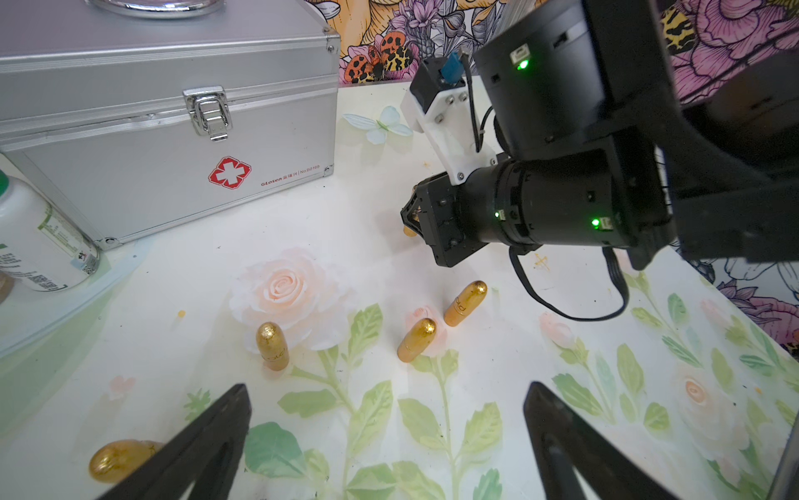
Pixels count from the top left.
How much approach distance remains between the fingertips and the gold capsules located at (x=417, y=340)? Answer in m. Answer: That'd be 0.110 metres.
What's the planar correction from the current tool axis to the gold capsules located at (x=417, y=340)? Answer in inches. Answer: Go 0.9 inches to the right and 3.3 inches down.
